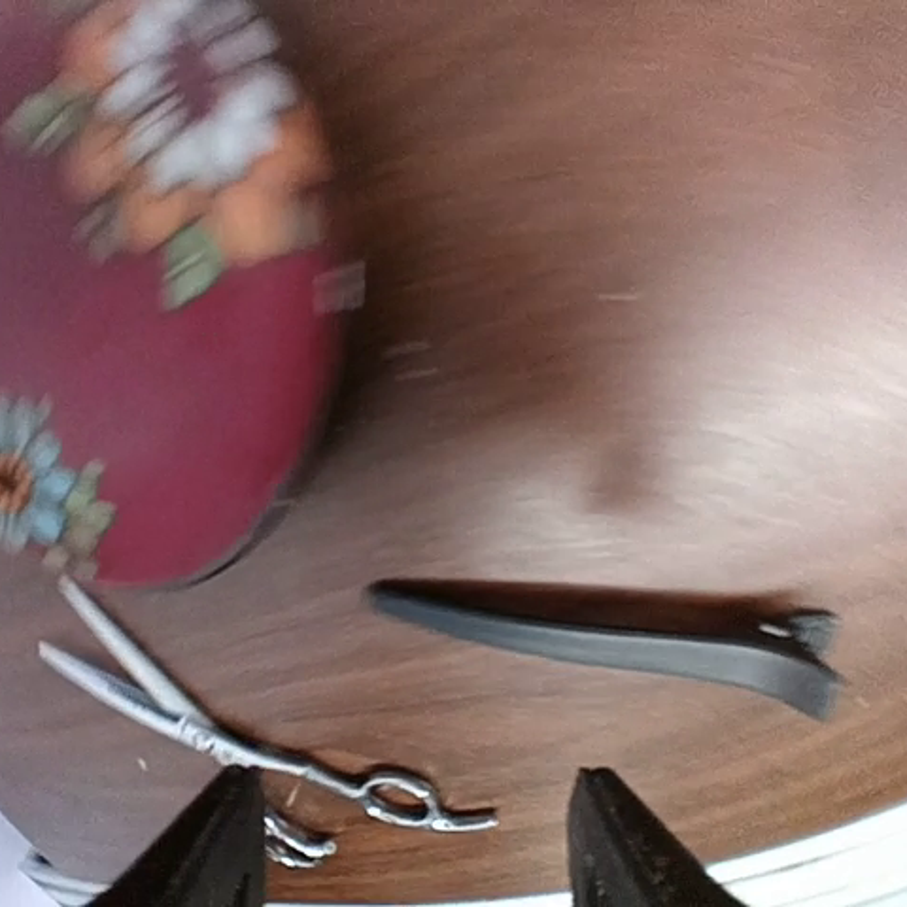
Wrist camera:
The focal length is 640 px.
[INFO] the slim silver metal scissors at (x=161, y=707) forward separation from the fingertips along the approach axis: 9 cm
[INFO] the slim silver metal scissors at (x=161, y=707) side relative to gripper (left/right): left
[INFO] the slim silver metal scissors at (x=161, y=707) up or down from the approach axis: down
